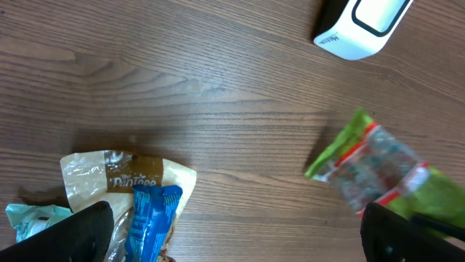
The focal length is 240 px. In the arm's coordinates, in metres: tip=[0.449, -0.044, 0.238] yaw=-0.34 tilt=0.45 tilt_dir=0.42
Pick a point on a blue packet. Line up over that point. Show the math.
Blue packet: at (155, 199)
Spot straight below the gripper: (173, 129)
Offset right in the picture ≈ -0.028 m
Offset up in the picture ≈ -0.068 m
Picture right, in the arm's axes = (cos(yaw), sin(yaw)) = (cos(-0.34), sin(-0.34)) = (0.943, -0.333)
Picture up, in the arm's axes = (-sin(yaw), cos(yaw)) = (0.333, 0.943)
Move = offset right × picture right + offset up × picture up = -0.028 × (0.943, -0.333) + (-0.068) × (0.333, 0.943) = (-0.049, -0.055) m
Target = tip + move = (0.449, -0.044) + (-0.049, -0.055) = (0.400, -0.099) m
Distance to move = √((-0.049)² + (-0.055)²) = 0.074 m
Already lined up (within 0.02 m)? 0.074 ≥ 0.02, so no
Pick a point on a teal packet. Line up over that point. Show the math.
Teal packet: at (31, 218)
Spot straight below the gripper: (173, 129)
Offset right in the picture ≈ -0.159 m
Offset up in the picture ≈ -0.089 m
Picture right, in the arm's axes = (cos(yaw), sin(yaw)) = (cos(-0.34), sin(-0.34)) = (0.943, -0.333)
Picture up, in the arm's axes = (-sin(yaw), cos(yaw)) = (0.333, 0.943)
Move = offset right × picture right + offset up × picture up = -0.159 × (0.943, -0.333) + (-0.089) × (0.333, 0.943) = (-0.180, -0.031) m
Target = tip + move = (0.449, -0.044) + (-0.180, -0.031) = (0.269, -0.075) m
Distance to move = √((-0.180)² + (-0.031)²) = 0.183 m
Already lined up (within 0.02 m)? 0.183 ≥ 0.02, so no
